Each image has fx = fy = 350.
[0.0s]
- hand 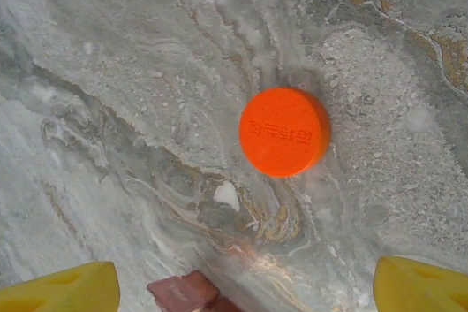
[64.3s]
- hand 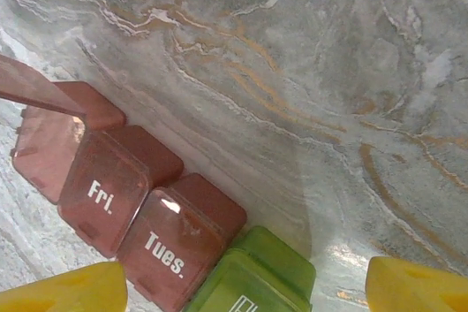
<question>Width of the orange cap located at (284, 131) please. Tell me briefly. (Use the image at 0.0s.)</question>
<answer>The orange cap located at (284, 131) is roughly 5.3 centimetres across.</answer>
